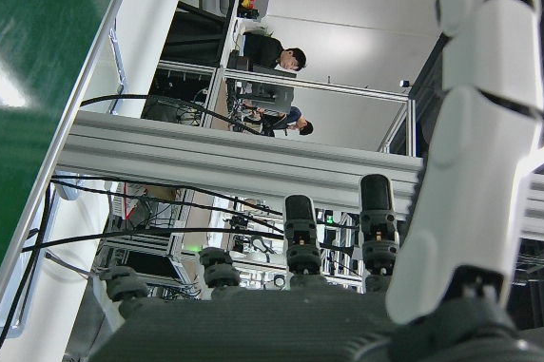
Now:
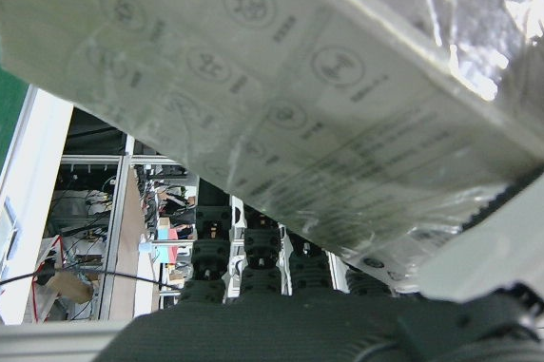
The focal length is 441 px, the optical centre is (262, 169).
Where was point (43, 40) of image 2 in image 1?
out of view
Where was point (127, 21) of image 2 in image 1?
out of view
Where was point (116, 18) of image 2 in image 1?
out of view
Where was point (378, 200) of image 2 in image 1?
out of view
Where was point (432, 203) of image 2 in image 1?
out of view
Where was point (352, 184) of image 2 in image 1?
out of view
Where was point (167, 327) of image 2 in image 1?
on the gripper
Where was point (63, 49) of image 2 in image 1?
out of view
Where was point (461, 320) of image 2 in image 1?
on the gripper
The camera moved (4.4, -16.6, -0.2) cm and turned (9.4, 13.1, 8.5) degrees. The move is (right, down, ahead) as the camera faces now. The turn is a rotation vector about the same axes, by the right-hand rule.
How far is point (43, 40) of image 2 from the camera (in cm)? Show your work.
In image 1: out of view, so can't triangulate
Estimated depth ~ 12.3 cm
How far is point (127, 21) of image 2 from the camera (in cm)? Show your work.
In image 1: out of view, so can't triangulate
Estimated depth ~ 10.9 cm
